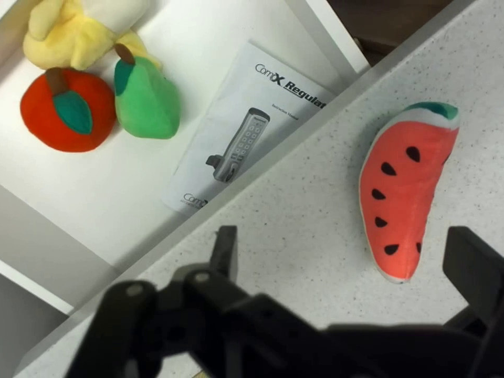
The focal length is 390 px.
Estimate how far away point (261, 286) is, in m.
0.335
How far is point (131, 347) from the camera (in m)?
0.087
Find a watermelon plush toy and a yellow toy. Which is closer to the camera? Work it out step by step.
Watermelon plush toy: at (397, 195), depth: about 25.5 cm
Yellow toy: at (80, 37), depth: about 32.7 cm
Compare the depths: 25.5 < 32.7
Answer: watermelon plush toy
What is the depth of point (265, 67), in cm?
40.5
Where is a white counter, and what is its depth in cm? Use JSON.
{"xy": [295, 209], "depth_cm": 30.6}
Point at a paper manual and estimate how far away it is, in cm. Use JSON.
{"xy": [247, 126], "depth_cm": 43.1}
